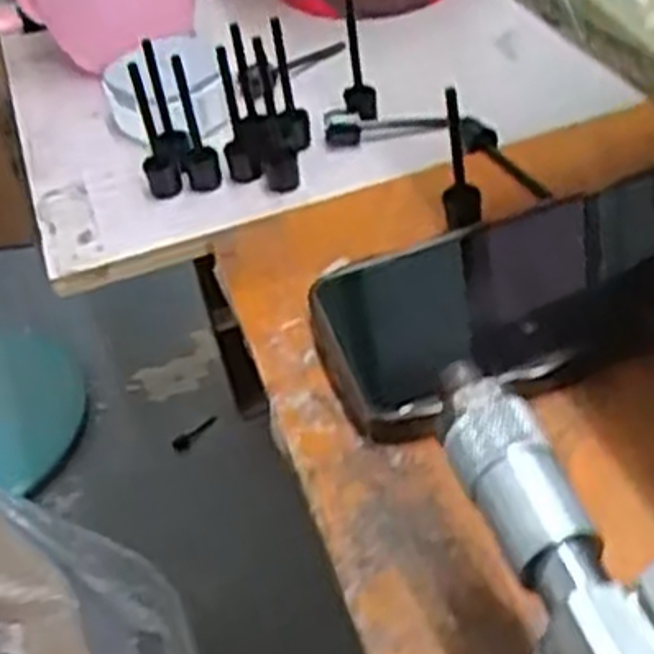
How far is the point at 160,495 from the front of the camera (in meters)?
1.300

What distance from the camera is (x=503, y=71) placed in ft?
1.759

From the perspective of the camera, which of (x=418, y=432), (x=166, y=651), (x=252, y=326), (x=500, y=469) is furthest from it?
(x=166, y=651)

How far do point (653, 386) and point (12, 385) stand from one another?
1.233 m

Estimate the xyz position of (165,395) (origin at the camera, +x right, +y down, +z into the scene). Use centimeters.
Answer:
(-20.3, 8.4, 142.3)

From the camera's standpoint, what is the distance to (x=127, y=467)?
1.366 meters

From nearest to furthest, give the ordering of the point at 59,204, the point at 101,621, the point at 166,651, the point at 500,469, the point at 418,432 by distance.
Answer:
the point at 500,469, the point at 418,432, the point at 59,204, the point at 101,621, the point at 166,651

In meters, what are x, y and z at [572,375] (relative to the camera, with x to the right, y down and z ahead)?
(0.082, 0.016, 0.360)

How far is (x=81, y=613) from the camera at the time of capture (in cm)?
65.9

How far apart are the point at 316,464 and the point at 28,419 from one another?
1.180 meters

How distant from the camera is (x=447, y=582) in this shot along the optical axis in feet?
1.050

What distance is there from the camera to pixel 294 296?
1.359 feet

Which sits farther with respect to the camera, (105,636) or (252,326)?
(105,636)

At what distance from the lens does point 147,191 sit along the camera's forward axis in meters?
0.478

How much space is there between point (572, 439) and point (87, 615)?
39.6 centimetres

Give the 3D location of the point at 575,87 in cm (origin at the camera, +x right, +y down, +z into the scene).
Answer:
(12.7, -12.2, 54.1)

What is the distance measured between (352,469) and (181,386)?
43.10 inches

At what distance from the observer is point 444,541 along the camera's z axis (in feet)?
1.083

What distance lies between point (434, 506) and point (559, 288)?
0.200 meters

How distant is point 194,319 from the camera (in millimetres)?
1449

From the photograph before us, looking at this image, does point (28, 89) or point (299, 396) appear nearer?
point (299, 396)

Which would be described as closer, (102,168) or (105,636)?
(102,168)

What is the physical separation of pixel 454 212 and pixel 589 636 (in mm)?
236
